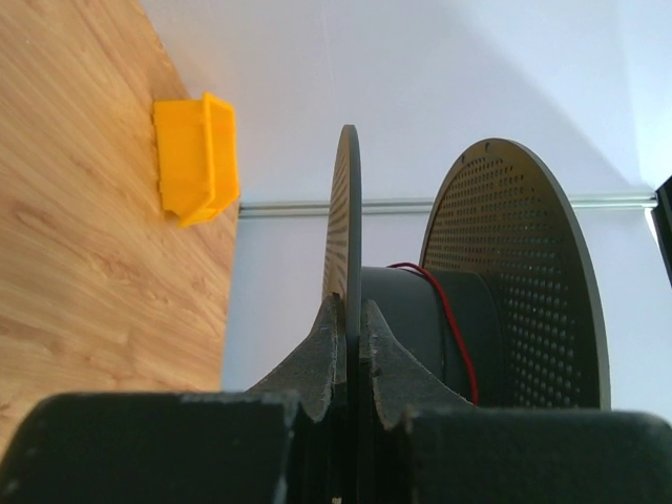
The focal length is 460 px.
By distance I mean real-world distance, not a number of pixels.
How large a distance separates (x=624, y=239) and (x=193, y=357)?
3.068ft

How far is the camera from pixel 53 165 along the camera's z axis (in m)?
0.429

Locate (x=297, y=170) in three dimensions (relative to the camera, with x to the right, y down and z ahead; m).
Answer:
(-0.079, -0.170, 0.955)

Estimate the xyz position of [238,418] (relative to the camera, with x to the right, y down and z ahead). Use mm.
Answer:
(-7, 13, 34)

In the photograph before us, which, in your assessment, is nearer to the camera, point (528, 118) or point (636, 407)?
point (528, 118)

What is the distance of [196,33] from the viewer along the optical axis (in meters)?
0.641

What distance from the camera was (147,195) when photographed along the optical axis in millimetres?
603

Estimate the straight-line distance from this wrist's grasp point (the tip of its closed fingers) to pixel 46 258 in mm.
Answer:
380

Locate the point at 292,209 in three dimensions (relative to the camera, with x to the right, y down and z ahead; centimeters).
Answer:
(-10.0, -9.9, 106.8)

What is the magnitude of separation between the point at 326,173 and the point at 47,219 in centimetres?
60.9

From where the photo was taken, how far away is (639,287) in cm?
94.6

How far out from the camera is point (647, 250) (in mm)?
976

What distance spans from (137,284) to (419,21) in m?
0.509

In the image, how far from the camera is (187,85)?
2.415 ft

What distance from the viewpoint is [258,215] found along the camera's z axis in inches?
42.46

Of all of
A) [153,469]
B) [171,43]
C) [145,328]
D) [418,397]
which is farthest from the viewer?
[171,43]

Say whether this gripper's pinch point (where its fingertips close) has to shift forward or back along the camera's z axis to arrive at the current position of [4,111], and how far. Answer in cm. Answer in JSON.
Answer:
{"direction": "forward", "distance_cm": 22.7}

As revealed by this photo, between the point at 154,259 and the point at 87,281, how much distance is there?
147 millimetres

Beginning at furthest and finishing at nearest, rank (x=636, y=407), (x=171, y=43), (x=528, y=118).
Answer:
(x=636, y=407), (x=528, y=118), (x=171, y=43)

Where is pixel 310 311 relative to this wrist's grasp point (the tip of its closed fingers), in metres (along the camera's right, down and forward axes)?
(-0.060, 0.110, 0.838)

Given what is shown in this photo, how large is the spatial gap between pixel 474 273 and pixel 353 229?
0.290 feet

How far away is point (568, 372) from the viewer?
0.126m

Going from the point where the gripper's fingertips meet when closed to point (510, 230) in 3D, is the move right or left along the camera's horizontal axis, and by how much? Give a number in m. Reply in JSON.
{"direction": "right", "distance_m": 0.060}

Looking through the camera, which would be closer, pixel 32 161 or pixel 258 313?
pixel 32 161

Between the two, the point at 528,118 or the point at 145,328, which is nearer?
the point at 145,328

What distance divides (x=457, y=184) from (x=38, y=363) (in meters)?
0.390

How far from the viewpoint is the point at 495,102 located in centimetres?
76.0
